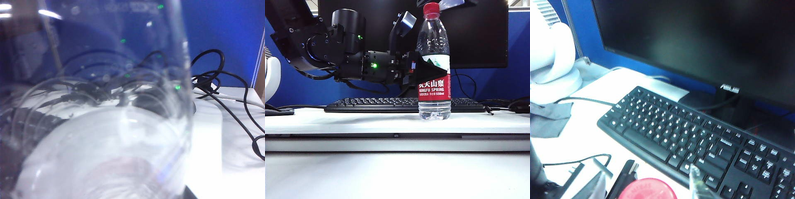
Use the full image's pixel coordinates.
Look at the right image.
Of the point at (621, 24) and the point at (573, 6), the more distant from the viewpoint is the point at (573, 6).
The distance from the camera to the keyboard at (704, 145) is 36.0 centimeters.
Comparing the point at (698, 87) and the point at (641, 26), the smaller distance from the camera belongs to the point at (641, 26).
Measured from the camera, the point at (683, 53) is 32.8 centimeters away.
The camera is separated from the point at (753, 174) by 31.4 centimeters.
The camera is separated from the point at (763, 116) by 43.6 centimeters.
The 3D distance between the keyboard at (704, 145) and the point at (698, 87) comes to 20.9 centimeters.
